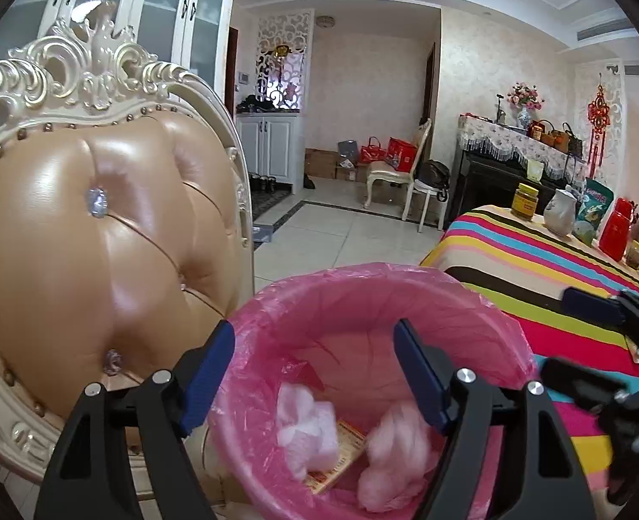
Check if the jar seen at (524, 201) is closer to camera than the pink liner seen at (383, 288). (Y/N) N
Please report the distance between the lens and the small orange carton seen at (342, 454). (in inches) ~9.1 in
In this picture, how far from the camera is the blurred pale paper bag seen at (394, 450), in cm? ~20.5 cm
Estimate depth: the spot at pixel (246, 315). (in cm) ~18.8 cm
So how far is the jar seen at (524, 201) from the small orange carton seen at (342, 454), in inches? ~34.1 in
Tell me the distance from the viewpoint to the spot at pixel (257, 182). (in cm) ~316.0 cm
